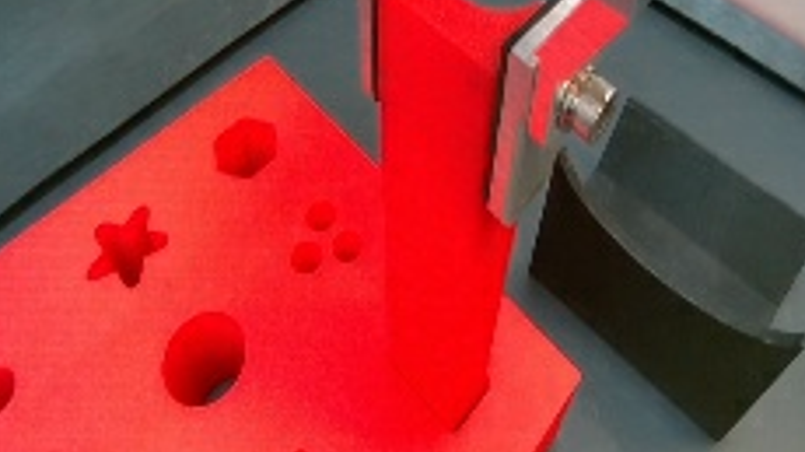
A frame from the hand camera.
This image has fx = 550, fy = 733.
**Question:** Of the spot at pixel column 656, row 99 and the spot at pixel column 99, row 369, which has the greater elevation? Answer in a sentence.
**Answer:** The one that's higher is the spot at pixel column 99, row 369.

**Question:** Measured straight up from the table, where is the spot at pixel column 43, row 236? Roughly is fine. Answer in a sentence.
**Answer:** Relative to the table, the height of the spot at pixel column 43, row 236 is 49 mm.

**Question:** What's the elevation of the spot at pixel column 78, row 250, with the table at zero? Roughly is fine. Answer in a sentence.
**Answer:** Relative to the table, the height of the spot at pixel column 78, row 250 is 49 mm.

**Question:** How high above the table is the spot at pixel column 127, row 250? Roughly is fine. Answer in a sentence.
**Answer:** Relative to the table, the height of the spot at pixel column 127, row 250 is 36 mm.

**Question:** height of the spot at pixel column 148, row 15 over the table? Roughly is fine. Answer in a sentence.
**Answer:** Relative to the table, the height of the spot at pixel column 148, row 15 is 35 mm.

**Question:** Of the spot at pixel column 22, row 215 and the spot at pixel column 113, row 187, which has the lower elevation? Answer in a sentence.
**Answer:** Of the spot at pixel column 22, row 215 and the spot at pixel column 113, row 187, the spot at pixel column 22, row 215 is lower.

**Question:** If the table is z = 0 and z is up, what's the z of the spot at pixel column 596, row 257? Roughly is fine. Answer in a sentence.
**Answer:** Measured up from the table, the spot at pixel column 596, row 257 is at 40 mm.

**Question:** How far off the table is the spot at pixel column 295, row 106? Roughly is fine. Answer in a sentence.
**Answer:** The spot at pixel column 295, row 106 is 48 mm above the table.

